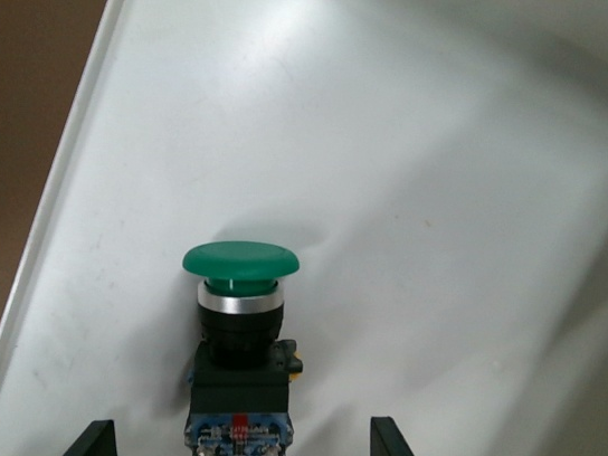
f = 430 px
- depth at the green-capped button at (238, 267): 13 cm.
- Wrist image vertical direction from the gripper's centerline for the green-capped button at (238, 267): Up.
